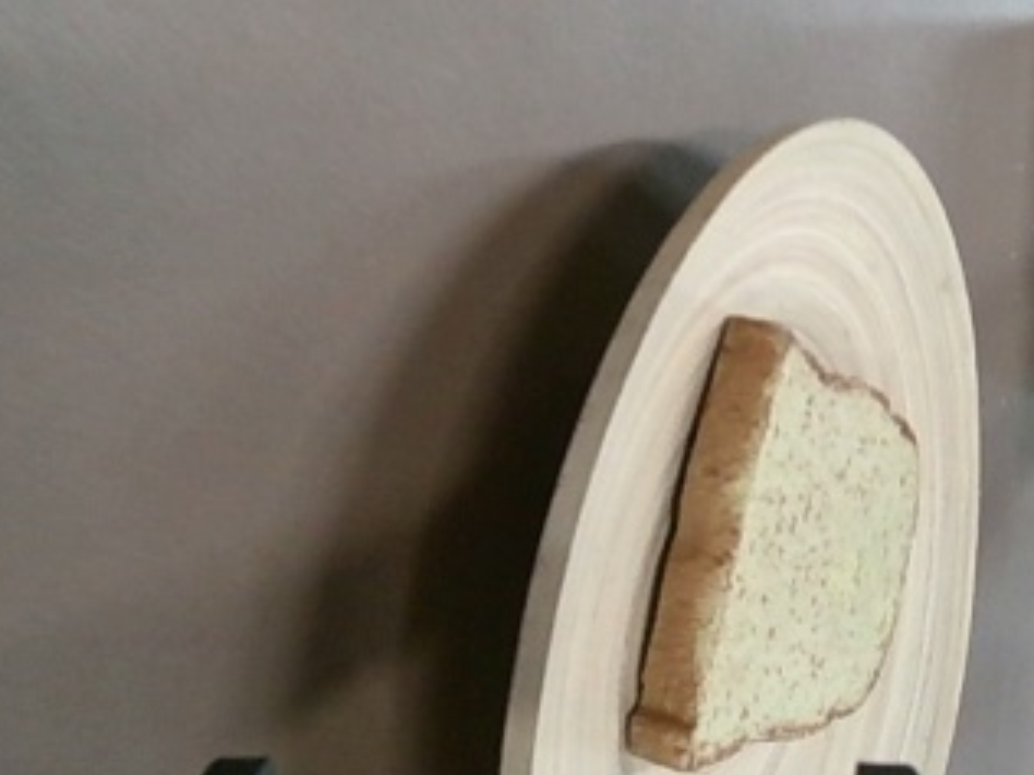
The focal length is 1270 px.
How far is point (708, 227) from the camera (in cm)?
27.7
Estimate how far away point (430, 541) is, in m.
0.275
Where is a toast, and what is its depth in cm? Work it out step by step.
Position in the image: (786, 551)
Edges: (738, 752), (832, 374)
Span in pixels = sqrt((832 - 738)^2 + (752 - 374)^2) = 390 px
Actual span ≈ 10.7 cm
Distance = focal length * actual span / span in pixels = 1270 * 10.7 / 390 = 34.8 cm
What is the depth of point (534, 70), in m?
0.292
